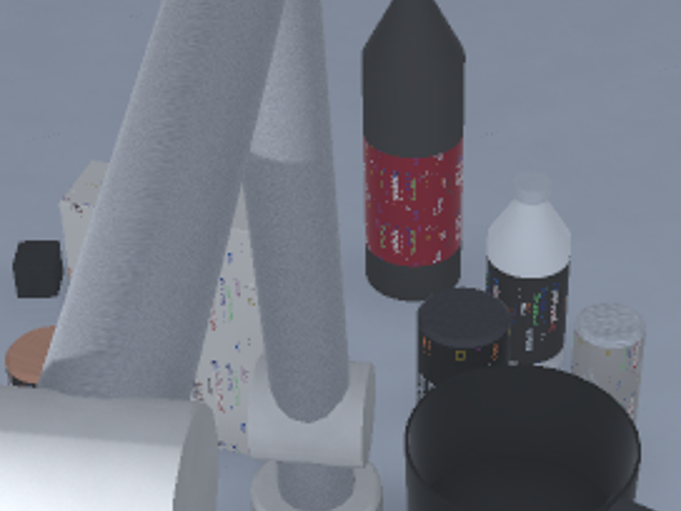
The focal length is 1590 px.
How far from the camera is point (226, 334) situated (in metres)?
1.22

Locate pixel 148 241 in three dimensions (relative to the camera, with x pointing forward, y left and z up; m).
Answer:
(0.629, 0.076, 0.006)

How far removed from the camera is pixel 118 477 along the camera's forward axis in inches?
21.58

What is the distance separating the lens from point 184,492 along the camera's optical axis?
0.56m

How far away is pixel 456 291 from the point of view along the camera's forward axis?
127.9cm

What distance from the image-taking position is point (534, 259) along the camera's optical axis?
1286mm

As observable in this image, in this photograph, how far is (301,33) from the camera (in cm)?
88.3

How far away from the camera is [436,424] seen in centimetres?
122.8

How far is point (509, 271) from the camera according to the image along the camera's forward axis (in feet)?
4.26

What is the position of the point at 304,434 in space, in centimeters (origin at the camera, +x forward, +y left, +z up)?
(113.7, 2.6, -12.6)

